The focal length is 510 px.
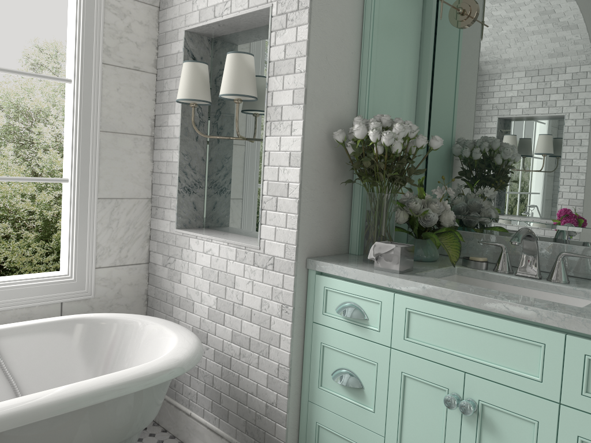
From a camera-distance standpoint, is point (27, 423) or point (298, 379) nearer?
point (27, 423)

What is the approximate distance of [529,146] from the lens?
2.28m

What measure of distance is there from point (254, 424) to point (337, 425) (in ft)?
1.52

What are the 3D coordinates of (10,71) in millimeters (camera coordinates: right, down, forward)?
(-1374, -619, 2467)

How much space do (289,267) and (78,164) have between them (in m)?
1.31

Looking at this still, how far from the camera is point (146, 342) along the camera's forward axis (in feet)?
7.95

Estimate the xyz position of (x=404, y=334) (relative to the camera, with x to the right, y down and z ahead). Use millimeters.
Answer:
(405, 500, 1902)

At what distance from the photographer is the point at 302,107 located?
2.16 meters

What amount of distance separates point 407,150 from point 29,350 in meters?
1.91

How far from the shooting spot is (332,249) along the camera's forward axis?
2.36 meters

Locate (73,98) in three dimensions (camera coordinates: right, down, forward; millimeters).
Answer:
(-1160, -527, 2666)

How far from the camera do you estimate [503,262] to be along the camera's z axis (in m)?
2.16

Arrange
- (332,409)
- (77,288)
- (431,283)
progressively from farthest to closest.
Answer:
(77,288)
(332,409)
(431,283)

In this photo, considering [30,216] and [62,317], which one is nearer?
[62,317]

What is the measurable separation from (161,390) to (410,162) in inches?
53.5

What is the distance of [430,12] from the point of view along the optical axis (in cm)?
261

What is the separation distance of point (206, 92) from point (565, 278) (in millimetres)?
1846

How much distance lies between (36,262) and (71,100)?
5626 millimetres

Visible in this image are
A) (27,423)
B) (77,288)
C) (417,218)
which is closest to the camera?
(27,423)

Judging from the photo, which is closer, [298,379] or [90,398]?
[90,398]

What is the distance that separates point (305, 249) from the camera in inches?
88.0

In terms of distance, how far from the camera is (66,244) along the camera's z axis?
2.73 meters

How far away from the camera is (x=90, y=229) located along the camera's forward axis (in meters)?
2.77
